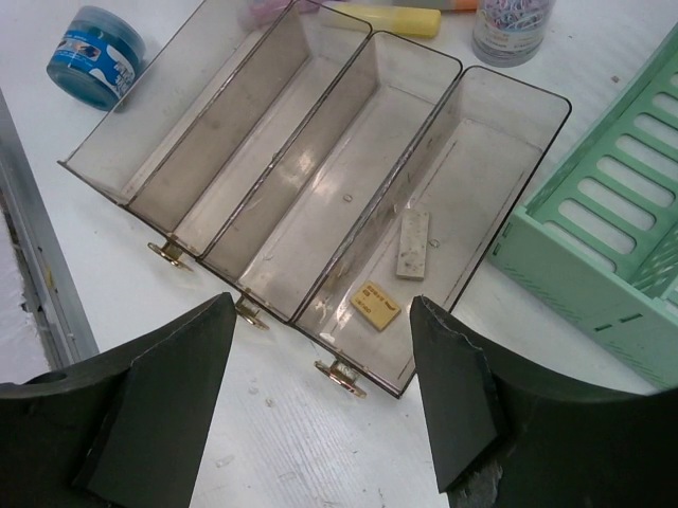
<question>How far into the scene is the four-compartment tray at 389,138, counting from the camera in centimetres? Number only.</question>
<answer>35.6</answer>
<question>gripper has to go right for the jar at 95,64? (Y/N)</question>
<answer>N</answer>
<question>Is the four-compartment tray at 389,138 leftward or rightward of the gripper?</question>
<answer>right</answer>
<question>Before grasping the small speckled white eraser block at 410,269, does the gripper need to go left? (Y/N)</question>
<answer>N</answer>
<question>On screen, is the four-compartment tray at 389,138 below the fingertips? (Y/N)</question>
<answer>N</answer>
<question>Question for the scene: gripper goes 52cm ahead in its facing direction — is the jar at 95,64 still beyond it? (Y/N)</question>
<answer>N</answer>
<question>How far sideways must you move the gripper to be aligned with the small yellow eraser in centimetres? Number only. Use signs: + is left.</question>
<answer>-2.9</answer>
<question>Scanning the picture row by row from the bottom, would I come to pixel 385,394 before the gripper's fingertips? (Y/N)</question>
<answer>Y</answer>
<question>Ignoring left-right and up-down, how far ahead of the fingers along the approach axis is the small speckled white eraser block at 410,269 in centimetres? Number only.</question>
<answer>10.6</answer>
